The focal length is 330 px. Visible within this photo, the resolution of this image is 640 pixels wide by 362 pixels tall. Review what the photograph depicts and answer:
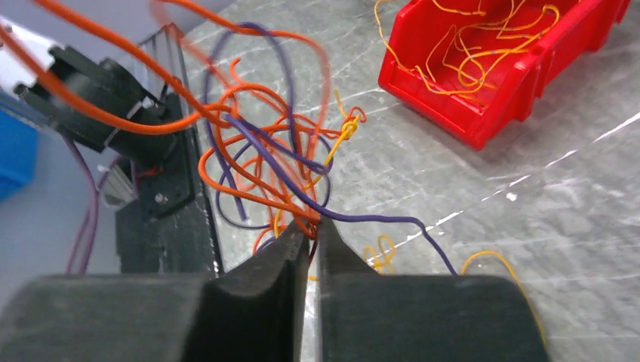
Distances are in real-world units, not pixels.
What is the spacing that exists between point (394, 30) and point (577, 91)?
16.3 cm

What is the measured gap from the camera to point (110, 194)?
43.2cm

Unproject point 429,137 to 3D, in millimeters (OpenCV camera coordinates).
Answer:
(96, -39, 305)

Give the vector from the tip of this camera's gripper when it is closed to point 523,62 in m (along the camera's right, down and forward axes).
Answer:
(0.137, -0.096, 0.066)

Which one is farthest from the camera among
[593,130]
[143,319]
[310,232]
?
[593,130]

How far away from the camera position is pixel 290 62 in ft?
1.410

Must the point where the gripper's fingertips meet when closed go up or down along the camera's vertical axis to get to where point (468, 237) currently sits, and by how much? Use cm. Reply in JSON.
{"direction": "down", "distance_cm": 2.6}

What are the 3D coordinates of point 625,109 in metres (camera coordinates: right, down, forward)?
(0.234, -0.055, 0.253)

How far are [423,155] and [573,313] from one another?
0.157 meters

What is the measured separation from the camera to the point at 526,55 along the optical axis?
0.217 m

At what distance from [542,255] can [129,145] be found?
0.416 m

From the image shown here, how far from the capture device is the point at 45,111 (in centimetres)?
29.5

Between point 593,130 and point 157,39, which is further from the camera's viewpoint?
point 157,39

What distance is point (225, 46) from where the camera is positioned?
0.504 m

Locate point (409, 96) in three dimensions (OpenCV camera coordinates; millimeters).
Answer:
(74, -74, 291)

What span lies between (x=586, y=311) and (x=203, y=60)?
0.538 meters

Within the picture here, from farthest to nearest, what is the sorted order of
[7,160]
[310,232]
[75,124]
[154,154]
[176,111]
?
[7,160] → [176,111] → [154,154] → [75,124] → [310,232]

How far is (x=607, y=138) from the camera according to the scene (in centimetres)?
24.8

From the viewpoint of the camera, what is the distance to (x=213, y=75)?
47.5 centimetres

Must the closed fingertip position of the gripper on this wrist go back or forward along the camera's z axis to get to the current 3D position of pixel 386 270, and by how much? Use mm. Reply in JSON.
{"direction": "forward", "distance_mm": 116}

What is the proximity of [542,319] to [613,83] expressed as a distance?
20.1 centimetres

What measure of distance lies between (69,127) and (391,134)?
306 mm

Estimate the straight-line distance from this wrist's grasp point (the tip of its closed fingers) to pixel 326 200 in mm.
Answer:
157

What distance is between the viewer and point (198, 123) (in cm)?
44.1

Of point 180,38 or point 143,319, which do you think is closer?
point 143,319

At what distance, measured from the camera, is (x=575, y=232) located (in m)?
0.229

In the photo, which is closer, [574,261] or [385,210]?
[574,261]
